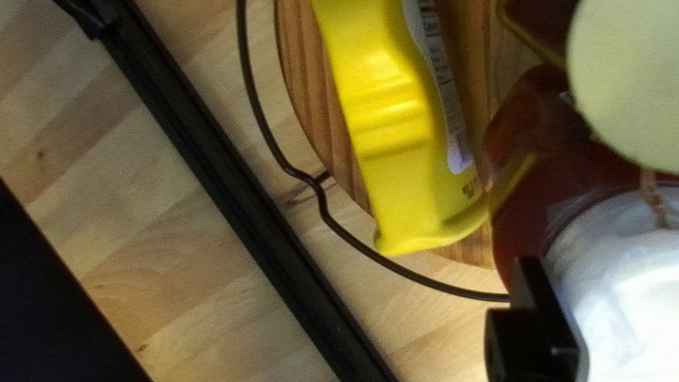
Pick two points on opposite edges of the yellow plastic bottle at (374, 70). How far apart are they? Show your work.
Real size ~ 4.3 cm
Edge pixels: (333, 80), (445, 53)
Size in pixels = sqrt((445 - 333)**2 + (80 - 53)**2) = 115 px
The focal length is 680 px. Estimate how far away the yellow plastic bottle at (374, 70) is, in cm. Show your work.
Distance from the camera = focal length * real size / size in pixels = 680 * 4.3 / 115 = 25.4 cm
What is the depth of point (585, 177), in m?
0.156
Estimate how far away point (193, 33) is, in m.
0.360
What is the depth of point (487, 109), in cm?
30.2
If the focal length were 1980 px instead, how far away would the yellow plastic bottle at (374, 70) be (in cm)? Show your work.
Distance from the camera = focal length * real size / size in pixels = 1980 * 4.3 / 115 = 74.0 cm
